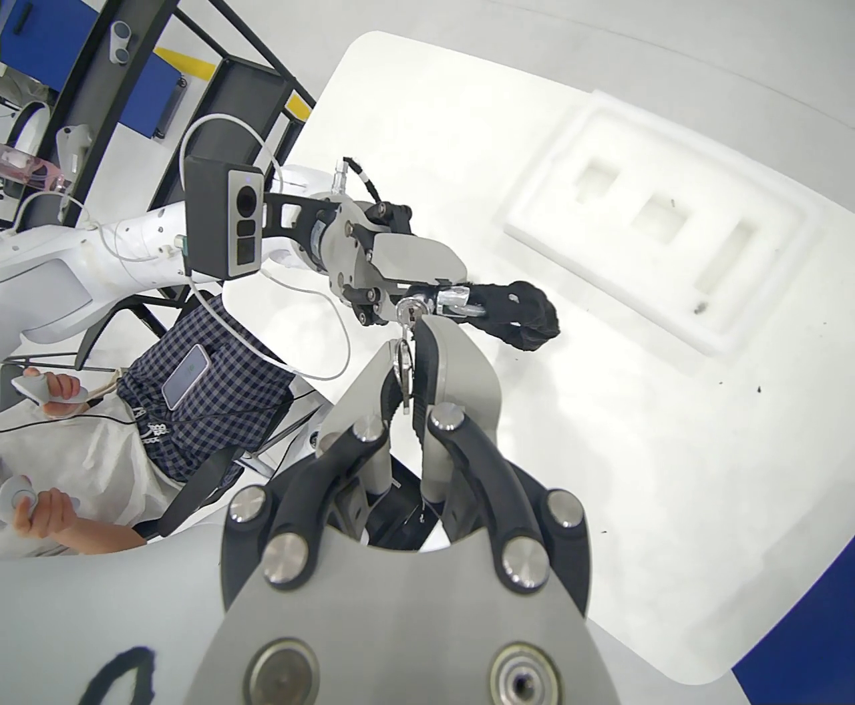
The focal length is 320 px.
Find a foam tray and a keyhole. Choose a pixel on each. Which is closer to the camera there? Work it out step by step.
Foam tray: at (533, 231), depth ≈ 41.5 cm
Keyhole: at (407, 309), depth ≈ 19.5 cm
Depths: 19.5 < 41.5
Closer to the camera: keyhole
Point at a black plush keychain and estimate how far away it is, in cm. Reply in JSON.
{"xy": [521, 315], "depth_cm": 19.3}
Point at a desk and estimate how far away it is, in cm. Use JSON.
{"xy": [668, 482], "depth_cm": 38.4}
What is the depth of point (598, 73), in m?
1.034
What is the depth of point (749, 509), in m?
0.351
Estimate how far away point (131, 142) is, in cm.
184.6
